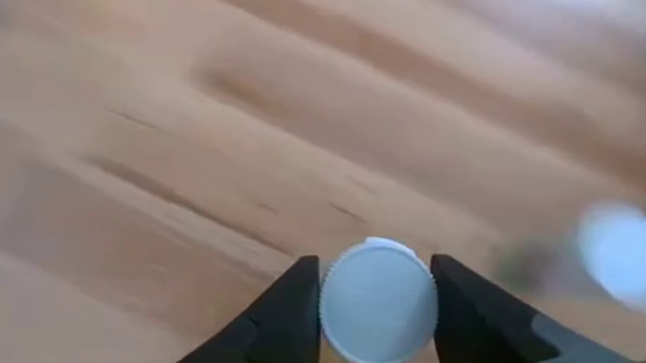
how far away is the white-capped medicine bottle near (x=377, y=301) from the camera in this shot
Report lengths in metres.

0.091 metres

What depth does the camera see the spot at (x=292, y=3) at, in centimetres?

21.4 centimetres

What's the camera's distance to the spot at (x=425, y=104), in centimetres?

20.5 centimetres

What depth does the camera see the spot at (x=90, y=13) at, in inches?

8.1 inches

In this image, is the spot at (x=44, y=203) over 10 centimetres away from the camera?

Yes

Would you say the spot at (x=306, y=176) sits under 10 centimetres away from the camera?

No

